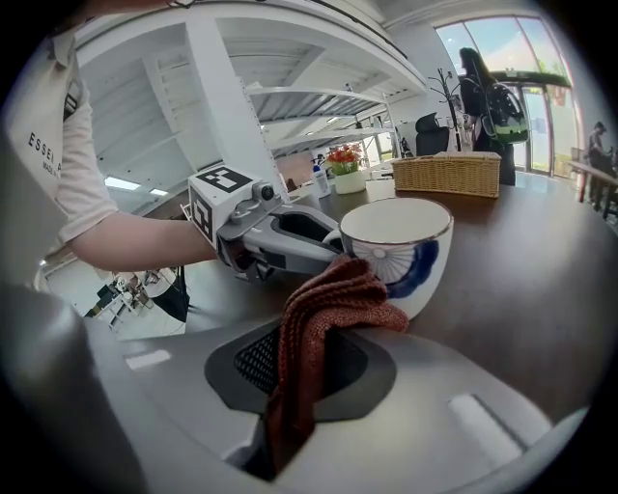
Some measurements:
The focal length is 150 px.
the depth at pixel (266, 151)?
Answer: 31 in
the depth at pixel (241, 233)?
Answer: 5 in
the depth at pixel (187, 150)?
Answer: 98 in
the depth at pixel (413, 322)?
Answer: 4 in
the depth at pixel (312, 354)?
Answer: 3 in
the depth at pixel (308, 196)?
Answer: 31 in
